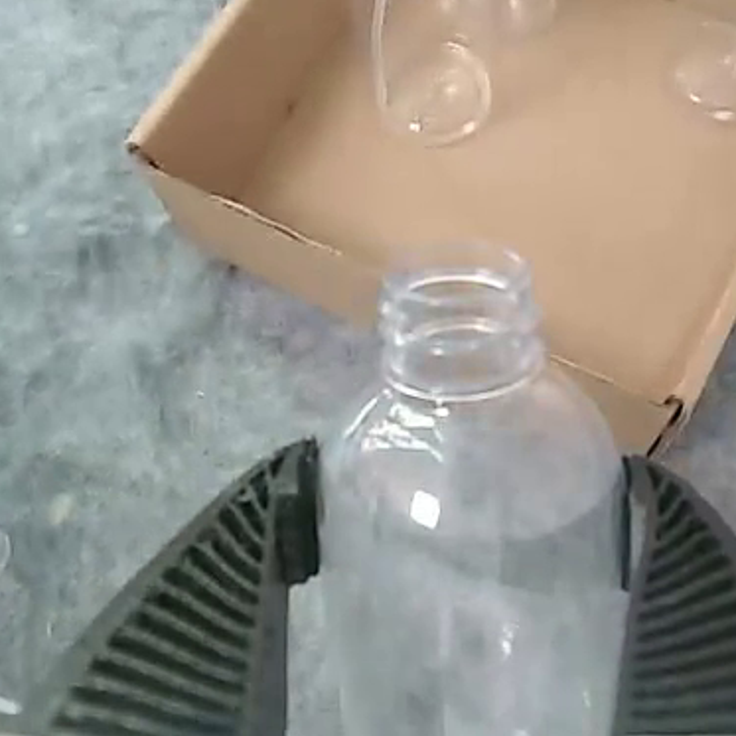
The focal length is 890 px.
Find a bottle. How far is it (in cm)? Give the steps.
Pixel: (476, 602)
Edge pixels: (322, 526), (616, 526)
Span in pixels = 616 − 322 = 294 px
Real span ≈ 4.3 cm
Depth = focal length × real span ÷ span in pixels = 890 × 4.3 ÷ 294 = 13.0 cm
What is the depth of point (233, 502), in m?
0.119
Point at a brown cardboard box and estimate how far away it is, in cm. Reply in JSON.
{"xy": [642, 208], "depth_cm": 27.8}
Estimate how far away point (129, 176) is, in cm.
28.8
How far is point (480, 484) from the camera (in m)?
0.128
